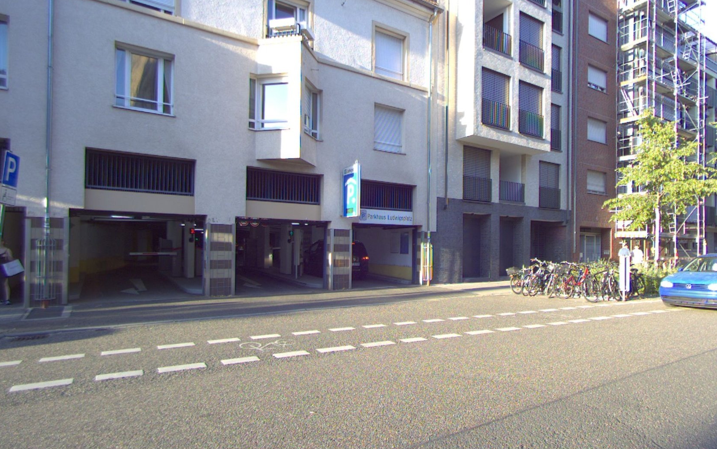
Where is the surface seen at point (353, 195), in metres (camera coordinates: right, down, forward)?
(-0.15, -0.89, 13.72)

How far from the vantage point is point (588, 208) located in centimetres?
2251

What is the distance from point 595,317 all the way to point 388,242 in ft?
35.5

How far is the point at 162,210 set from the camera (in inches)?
472

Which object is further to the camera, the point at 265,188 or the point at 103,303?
the point at 265,188

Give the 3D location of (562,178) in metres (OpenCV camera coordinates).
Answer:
(10.46, -2.26, 21.36)

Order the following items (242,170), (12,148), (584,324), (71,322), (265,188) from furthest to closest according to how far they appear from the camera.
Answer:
(242,170) → (265,188) → (12,148) → (71,322) → (584,324)

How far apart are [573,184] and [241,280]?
1720 centimetres

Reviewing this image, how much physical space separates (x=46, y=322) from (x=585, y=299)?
1306 cm

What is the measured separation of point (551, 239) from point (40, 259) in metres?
21.2

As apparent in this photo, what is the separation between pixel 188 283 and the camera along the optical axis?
14.0 m

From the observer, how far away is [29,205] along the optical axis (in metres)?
10.4

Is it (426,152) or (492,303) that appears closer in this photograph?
(492,303)

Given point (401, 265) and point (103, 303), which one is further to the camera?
point (401, 265)

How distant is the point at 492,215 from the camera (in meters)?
18.6

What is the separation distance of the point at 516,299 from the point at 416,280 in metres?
5.30

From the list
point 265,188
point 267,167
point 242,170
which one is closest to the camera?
point 267,167

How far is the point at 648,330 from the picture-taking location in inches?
283

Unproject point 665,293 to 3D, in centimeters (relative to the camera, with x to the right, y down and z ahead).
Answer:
(791, 169, 1050)

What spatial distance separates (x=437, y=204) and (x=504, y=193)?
18.0 ft

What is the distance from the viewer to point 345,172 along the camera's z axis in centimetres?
1427

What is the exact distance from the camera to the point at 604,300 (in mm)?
11500

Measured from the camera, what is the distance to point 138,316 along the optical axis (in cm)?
930
